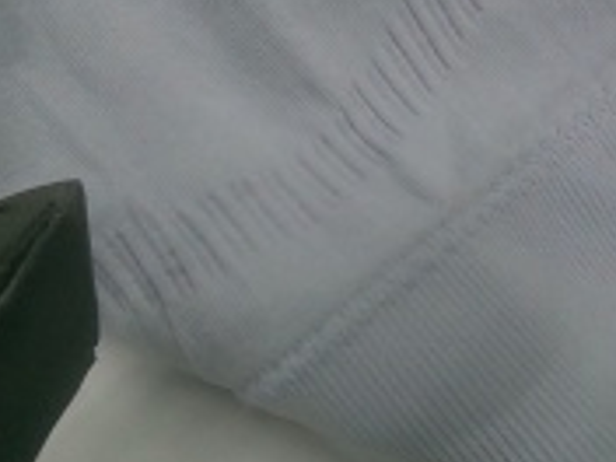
<question>In this picture, how far from the camera is the spot at (596, 187) (centimeters)? A rough figure will do.</question>
<answer>approx. 14 centimetres</answer>
<question>How far is the spot at (285, 439) from where the picture was taken (centimeters)? A rough figure will do.</question>
<answer>approx. 14 centimetres</answer>
<question>Can you tell how far the spot at (593, 54) is from the camera (centimeters)? A rough figure will do.</question>
<answer>approx. 15 centimetres</answer>
